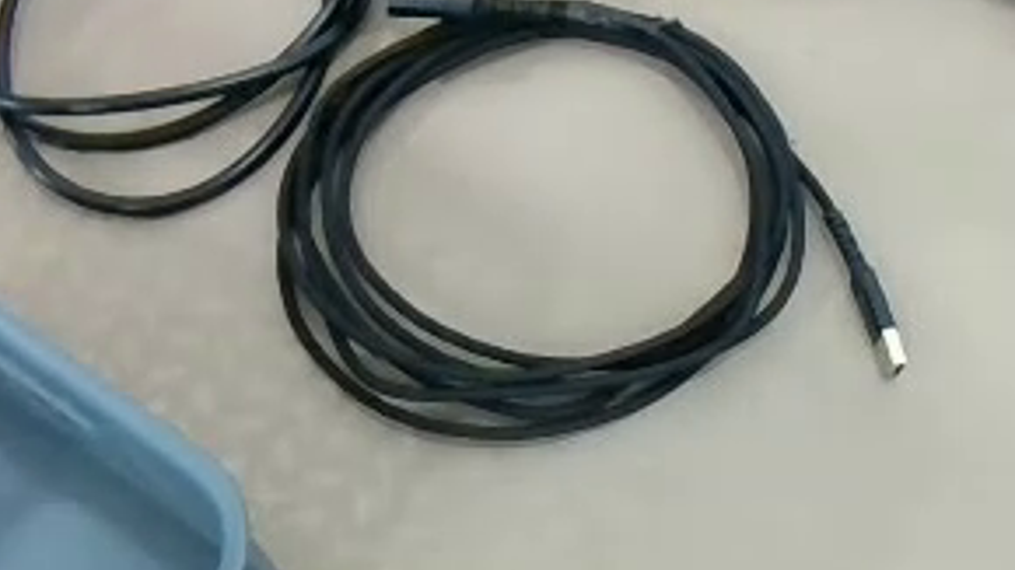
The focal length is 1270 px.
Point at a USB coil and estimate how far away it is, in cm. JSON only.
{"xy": [544, 222], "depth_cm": 41.2}
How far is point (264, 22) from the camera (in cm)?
44.0
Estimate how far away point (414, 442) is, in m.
0.394
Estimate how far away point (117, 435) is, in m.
0.290
